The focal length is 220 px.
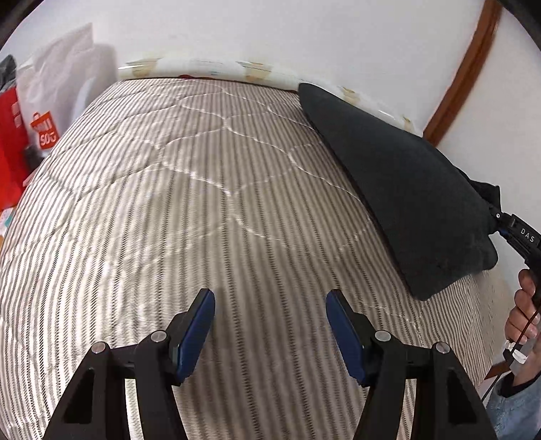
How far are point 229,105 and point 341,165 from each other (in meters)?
0.196

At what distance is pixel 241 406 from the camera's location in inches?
3.48

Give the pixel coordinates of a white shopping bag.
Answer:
[63,84]

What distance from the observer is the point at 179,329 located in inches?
3.00

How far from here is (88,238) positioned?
12.3 centimetres

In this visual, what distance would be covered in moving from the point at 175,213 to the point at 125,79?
1.358ft

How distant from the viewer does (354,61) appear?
0.427 metres

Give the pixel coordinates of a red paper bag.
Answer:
(3,145)

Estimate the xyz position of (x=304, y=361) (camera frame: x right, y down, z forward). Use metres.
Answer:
(0.021, 0.088, 0.115)

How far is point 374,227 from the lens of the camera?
0.710ft

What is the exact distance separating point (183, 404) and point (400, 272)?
8.38 inches

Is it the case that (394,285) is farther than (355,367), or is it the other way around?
(394,285)

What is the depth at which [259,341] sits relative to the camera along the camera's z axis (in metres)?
0.118

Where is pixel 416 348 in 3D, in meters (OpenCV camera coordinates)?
(0.060, 0.051, 0.063)

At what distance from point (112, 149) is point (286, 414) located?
0.936 feet

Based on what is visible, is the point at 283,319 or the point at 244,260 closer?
the point at 283,319

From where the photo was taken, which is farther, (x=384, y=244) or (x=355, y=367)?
(x=384, y=244)

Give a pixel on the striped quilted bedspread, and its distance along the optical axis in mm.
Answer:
(188,188), 181 mm

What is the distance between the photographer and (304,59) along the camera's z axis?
418mm

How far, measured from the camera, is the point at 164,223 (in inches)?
5.98
